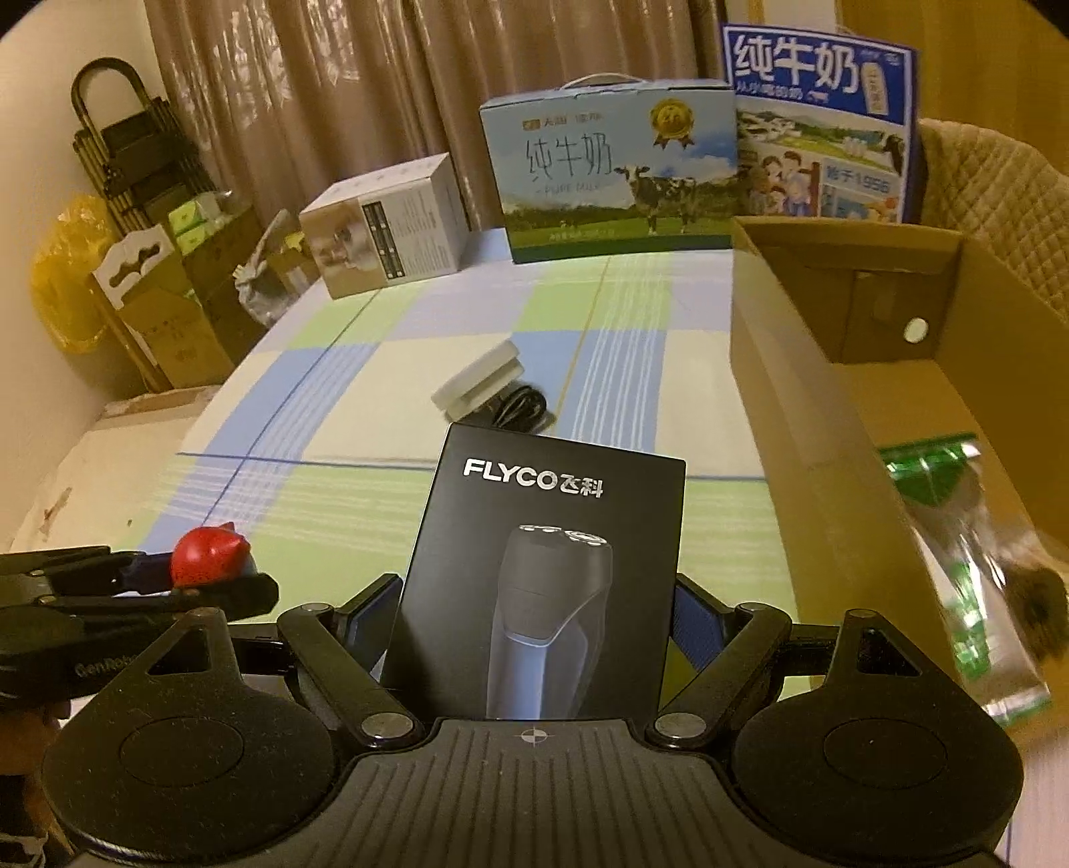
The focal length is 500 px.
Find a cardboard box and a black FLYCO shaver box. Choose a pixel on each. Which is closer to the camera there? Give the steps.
Cardboard box: at (395, 224), depth ≈ 53.2 cm
Black FLYCO shaver box: at (536, 601), depth ≈ 12.2 cm
Depths: 12.2 < 53.2
Closer to the camera: black FLYCO shaver box
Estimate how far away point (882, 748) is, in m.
0.044
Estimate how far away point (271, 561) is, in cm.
32.7
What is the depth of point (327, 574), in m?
0.311
